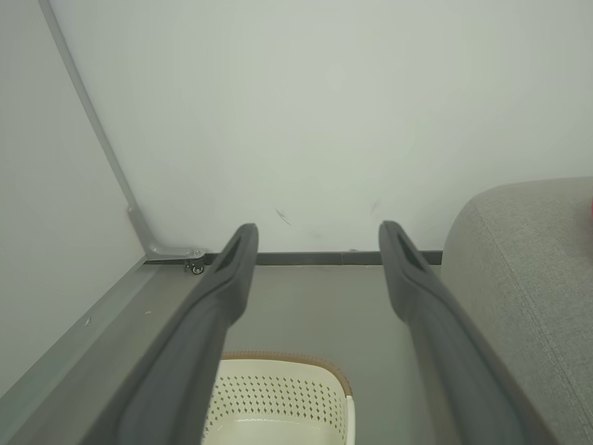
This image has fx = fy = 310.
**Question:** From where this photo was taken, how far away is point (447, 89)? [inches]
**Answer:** 25.8 in

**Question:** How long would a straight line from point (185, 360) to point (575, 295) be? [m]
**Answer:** 0.354 m

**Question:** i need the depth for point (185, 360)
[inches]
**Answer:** 2.6 in

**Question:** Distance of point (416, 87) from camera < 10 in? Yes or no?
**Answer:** No

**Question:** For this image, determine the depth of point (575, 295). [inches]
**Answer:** 10.6 in

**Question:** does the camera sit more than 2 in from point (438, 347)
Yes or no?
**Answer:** Yes

